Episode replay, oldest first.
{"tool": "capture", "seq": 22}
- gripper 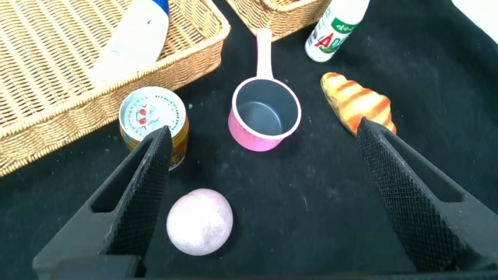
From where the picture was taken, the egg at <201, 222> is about 24.6 centimetres away.
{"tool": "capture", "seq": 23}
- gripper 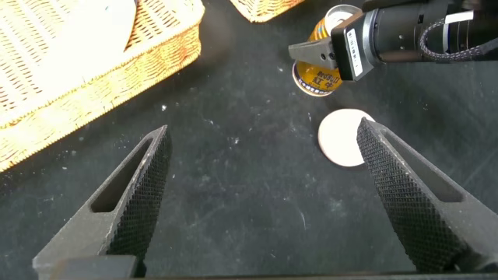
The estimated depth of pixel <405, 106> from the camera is 35.0 centimetres.
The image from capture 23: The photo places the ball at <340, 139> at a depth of 29.7 centimetres.
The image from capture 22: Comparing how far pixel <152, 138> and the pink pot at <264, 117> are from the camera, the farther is the pink pot at <264, 117>.
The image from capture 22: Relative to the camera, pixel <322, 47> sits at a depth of 40.6 centimetres.
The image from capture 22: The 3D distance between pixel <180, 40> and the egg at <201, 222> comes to 26.9 centimetres.
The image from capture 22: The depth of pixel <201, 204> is 25.3 centimetres.
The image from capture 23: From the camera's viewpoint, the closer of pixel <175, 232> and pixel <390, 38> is pixel <390, 38>.
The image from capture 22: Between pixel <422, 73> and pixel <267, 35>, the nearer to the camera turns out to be pixel <267, 35>.
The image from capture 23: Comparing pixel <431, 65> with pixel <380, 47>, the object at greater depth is pixel <431, 65>.
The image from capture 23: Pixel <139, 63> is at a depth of 25.1 centimetres.
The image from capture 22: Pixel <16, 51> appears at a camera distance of 30.8 centimetres.
